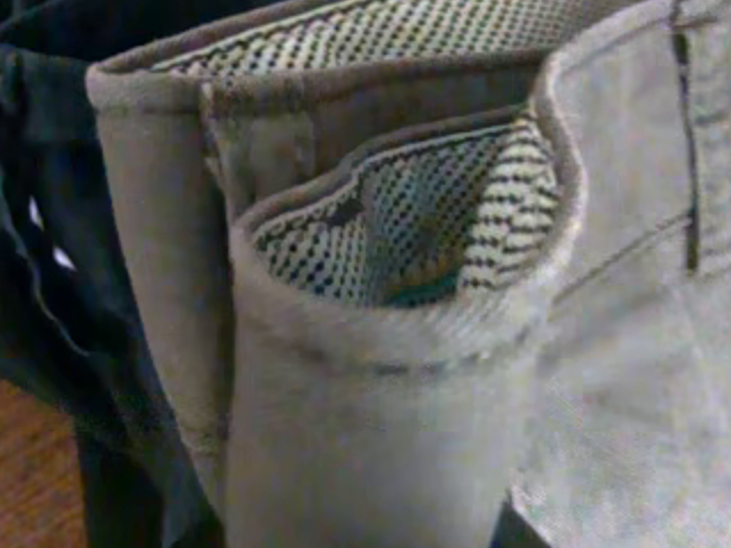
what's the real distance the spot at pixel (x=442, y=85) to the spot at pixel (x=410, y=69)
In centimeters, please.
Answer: 0.5 cm
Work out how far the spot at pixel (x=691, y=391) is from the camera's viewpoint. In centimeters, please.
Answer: 14.5 cm
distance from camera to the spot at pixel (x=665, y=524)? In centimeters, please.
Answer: 14.6 cm
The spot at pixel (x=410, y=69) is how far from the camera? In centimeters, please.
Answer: 9.6 cm
